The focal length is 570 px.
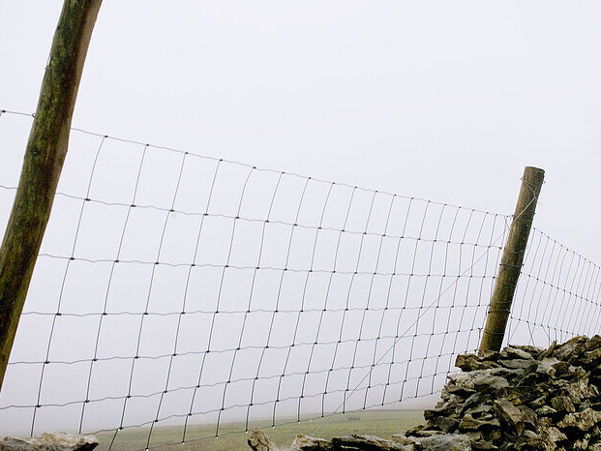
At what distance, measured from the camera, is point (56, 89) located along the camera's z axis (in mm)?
2449

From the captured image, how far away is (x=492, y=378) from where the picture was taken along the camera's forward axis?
3819 mm

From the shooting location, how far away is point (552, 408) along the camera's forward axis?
3.66 metres

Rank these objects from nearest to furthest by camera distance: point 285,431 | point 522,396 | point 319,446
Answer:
1. point 319,446
2. point 522,396
3. point 285,431

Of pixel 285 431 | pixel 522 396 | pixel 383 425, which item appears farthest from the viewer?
pixel 383 425

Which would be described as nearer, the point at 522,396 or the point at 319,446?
the point at 319,446

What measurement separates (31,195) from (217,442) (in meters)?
1.99

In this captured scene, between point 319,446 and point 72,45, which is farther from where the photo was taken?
point 319,446

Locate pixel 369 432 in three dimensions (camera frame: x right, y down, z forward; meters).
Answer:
(0.68, 2.04, 5.51)

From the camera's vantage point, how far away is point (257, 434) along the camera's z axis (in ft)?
9.35

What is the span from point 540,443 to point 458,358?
92 centimetres

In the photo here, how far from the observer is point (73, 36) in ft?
8.16

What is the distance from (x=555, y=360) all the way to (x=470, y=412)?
0.97 m

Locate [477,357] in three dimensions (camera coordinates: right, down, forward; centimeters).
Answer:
(132, 99, 413)

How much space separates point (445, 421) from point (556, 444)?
726mm

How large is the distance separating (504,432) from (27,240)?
2.84m

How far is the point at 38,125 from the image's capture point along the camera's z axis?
2434 mm

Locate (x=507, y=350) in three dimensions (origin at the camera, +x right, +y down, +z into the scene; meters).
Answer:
(1.59, 0.96, 4.24)

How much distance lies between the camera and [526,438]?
335 cm

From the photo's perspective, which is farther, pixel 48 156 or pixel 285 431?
pixel 285 431

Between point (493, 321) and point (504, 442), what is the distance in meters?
1.09

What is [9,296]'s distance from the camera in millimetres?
2302

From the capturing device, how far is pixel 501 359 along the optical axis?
416cm
